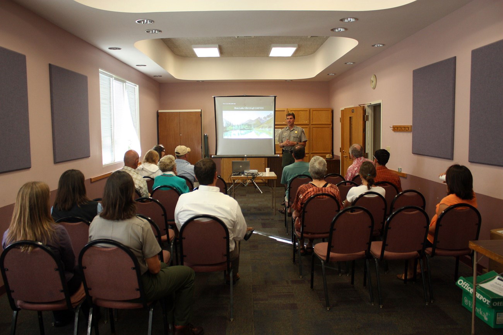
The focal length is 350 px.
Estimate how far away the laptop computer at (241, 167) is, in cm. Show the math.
Edges: (231, 167), (249, 167)
True span ≈ 34.2 cm
Span in pixels = 249 − 231 = 18 px
Distance = focal length × true span ÷ span in pixels = 350 × 34.2 ÷ 18 = 665.0 cm
